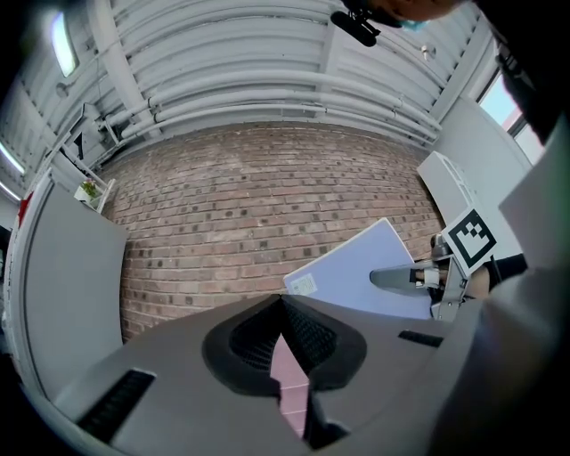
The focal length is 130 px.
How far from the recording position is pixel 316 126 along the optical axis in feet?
3.57

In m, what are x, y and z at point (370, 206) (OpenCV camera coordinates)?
(0.545, -0.139, 0.759)

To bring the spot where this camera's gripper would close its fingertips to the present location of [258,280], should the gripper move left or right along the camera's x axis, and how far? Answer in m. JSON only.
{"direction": "left", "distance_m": 0.120}

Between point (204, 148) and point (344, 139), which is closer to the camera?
point (204, 148)

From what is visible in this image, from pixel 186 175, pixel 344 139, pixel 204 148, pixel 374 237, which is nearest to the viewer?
pixel 374 237

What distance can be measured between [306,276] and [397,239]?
17.2 cm

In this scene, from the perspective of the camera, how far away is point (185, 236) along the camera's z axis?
1.974 feet

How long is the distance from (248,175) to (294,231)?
0.45 metres

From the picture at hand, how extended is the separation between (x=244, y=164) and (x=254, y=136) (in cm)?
34.5

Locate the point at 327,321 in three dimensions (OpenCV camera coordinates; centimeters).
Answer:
(2.4, 5.3, 6.5)

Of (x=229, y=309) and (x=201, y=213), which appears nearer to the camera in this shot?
(x=229, y=309)

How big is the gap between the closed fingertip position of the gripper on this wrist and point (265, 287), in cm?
48.8

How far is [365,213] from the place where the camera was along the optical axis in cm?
73.3

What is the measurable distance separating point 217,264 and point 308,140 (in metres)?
1.10

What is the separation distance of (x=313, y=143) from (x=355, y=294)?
1095 mm

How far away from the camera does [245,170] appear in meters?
0.79

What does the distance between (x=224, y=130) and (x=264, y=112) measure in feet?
1.30

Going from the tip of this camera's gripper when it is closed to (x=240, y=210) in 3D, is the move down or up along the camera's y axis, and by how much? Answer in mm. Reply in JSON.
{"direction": "up", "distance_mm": 145}

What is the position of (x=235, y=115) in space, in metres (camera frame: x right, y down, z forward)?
(-0.455, -1.051, 0.991)

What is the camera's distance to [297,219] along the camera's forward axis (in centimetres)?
68.2

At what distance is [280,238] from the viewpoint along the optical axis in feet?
2.09

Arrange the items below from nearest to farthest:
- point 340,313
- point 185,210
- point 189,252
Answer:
1. point 340,313
2. point 189,252
3. point 185,210

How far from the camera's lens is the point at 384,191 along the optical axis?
2.712 feet

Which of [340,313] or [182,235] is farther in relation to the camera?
[182,235]

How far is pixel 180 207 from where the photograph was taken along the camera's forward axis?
2.165 feet

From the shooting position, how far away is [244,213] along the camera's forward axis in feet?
2.21

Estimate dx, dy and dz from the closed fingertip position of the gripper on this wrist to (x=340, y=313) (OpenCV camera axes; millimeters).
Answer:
(28, 2, -36)
